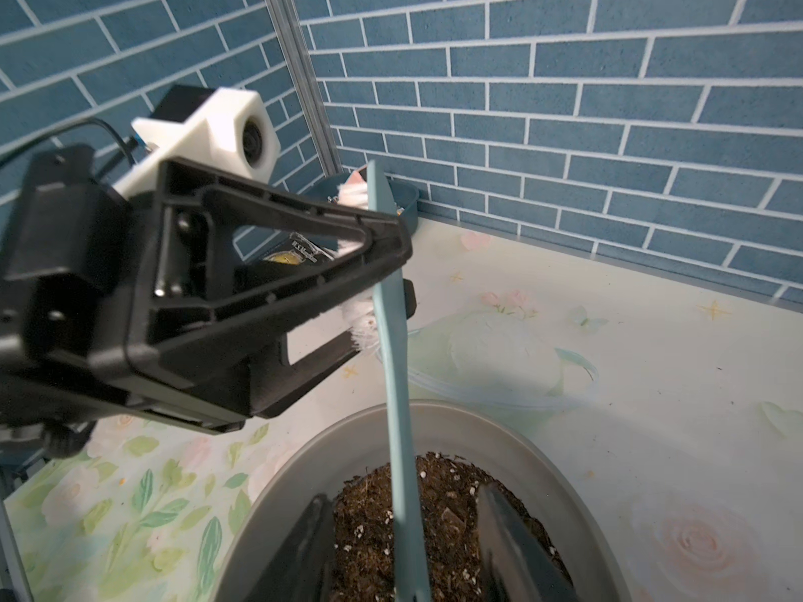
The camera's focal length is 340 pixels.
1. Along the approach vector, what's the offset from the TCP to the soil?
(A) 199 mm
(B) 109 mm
(B) 109 mm
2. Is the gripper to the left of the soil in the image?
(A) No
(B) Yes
(B) Yes
